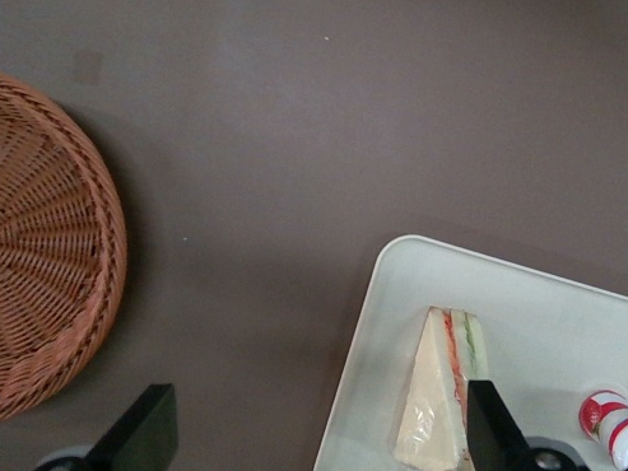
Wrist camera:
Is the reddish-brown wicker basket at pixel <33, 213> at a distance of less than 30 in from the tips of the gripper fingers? Yes.
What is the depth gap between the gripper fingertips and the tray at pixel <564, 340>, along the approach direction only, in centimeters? 28.5 cm or so.
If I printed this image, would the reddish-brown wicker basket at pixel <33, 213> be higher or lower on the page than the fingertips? The reddish-brown wicker basket at pixel <33, 213> is higher in the image.
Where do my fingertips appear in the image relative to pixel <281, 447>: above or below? The fingertips appear above pixel <281, 447> in the image.
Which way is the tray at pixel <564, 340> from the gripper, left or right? Right, no doubt.
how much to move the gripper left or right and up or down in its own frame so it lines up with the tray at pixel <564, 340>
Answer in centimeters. It's 21.2 cm to the right and 12.2 cm down.
